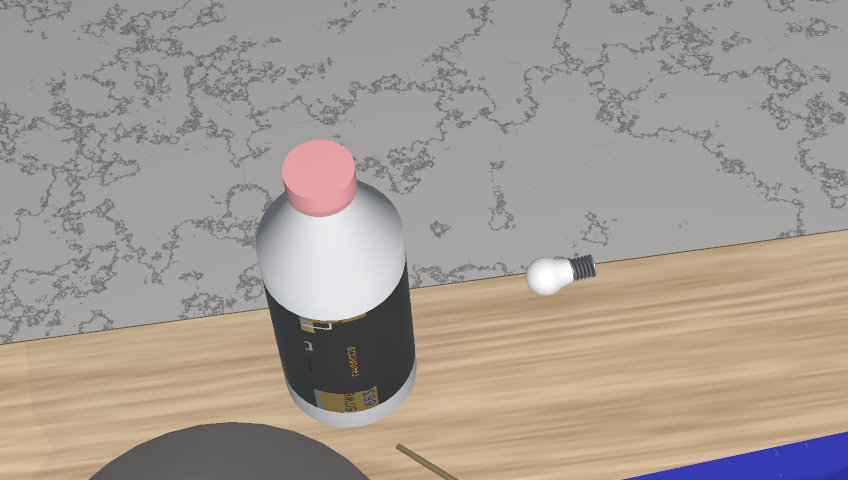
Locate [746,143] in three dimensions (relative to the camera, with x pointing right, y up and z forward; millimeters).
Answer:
(323, 97, 1743)

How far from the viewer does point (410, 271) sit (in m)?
1.68

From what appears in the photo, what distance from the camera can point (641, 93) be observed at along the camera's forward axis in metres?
1.78

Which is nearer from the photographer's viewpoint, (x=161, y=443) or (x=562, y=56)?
(x=161, y=443)

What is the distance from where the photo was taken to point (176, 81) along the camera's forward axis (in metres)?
1.82

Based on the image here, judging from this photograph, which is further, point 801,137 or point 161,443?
point 801,137

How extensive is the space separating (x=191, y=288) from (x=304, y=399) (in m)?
0.87

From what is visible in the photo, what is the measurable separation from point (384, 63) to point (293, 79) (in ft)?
0.32

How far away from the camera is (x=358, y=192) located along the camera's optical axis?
730mm

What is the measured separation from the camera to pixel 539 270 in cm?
85.4

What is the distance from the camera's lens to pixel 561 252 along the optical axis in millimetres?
1681

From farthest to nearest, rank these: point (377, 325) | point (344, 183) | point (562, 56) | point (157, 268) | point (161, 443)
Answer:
1. point (562, 56)
2. point (157, 268)
3. point (161, 443)
4. point (377, 325)
5. point (344, 183)

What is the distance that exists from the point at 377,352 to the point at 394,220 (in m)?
0.07

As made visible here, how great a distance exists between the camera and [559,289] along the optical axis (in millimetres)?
860

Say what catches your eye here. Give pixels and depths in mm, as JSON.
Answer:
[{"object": "bottle", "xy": [337, 289], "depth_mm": 734}]

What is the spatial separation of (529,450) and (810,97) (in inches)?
40.96

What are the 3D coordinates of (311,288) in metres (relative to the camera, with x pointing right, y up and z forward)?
(-0.047, -0.020, 0.734)

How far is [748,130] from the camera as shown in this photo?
68.98 inches
